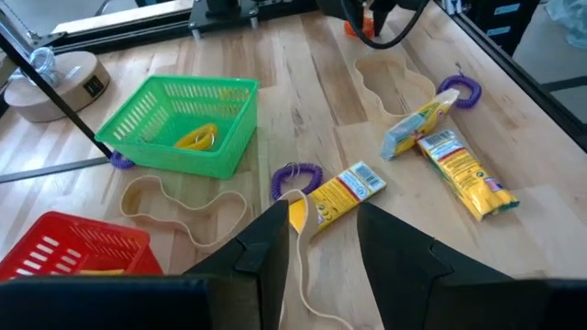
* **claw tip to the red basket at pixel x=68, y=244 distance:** 27.2 cm.
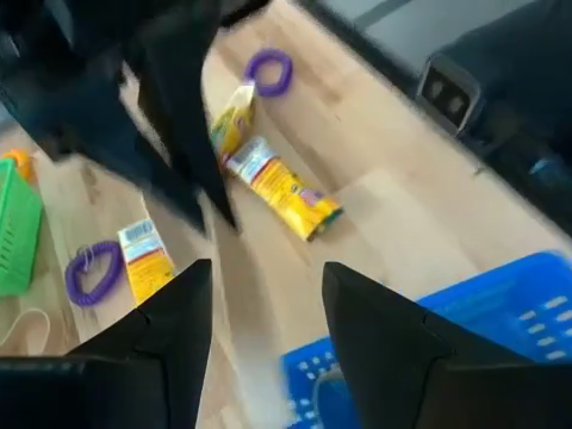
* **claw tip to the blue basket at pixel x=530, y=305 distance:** 17.5 cm.
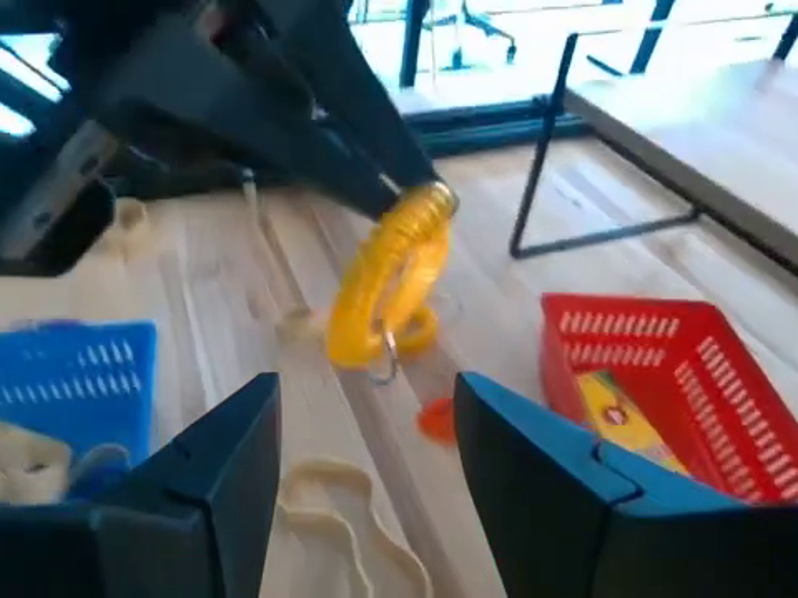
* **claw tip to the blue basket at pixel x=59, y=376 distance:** 28.3 cm.
